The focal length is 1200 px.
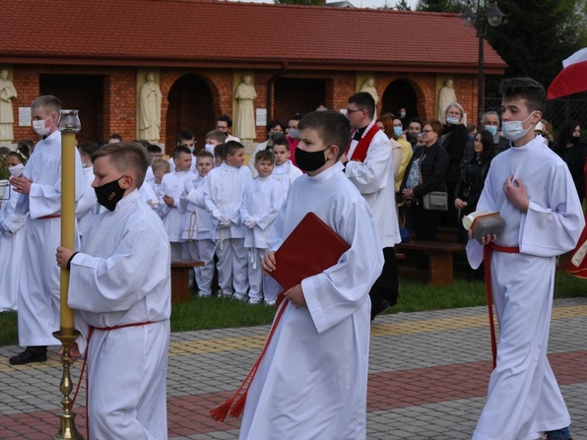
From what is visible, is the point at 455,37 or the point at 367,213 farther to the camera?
the point at 455,37

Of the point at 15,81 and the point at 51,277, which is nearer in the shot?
the point at 51,277

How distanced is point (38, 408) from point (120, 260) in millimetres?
2777

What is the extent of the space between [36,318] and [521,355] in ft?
14.9

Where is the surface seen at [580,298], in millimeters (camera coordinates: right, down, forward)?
(3316, 910, 13896)

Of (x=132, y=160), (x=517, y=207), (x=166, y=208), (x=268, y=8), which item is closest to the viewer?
(x=132, y=160)

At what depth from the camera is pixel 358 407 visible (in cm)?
617

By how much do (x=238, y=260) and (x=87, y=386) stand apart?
8.12 m

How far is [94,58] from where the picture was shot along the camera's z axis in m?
29.0

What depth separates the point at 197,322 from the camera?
11.8 m

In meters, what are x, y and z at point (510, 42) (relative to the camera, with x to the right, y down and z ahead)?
(8.38, -6.84, 46.37)

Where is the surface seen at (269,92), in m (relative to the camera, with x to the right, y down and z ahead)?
(-0.66, -3.48, 32.62)

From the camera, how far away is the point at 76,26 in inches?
1159

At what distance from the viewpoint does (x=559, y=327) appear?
39.0 ft

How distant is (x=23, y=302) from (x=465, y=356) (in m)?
3.79

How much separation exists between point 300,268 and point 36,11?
2461cm

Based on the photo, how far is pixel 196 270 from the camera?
1457 cm

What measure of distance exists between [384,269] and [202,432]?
4248 mm

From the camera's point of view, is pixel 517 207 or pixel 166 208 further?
pixel 166 208

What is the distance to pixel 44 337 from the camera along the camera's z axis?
389 inches

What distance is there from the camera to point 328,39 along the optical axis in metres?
33.5

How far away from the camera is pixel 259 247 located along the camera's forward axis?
13.9 m

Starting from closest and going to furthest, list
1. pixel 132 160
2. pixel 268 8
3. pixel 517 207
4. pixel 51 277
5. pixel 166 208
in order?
pixel 132 160
pixel 517 207
pixel 51 277
pixel 166 208
pixel 268 8
